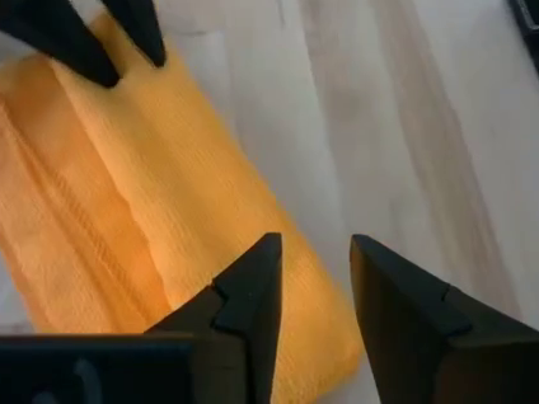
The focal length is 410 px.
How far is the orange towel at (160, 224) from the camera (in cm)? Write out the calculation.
Real span ≈ 11.3 cm
Edge pixels: (31, 315), (249, 162)
Apparent span = √((249 − 31)² + (315 − 162)²) = 266 px
Distance from the camera = focal length × real span / apparent span = 410 × 11.3 / 266 = 17.4 cm
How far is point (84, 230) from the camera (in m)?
0.180
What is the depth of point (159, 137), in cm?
19.5
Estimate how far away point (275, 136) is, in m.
0.211
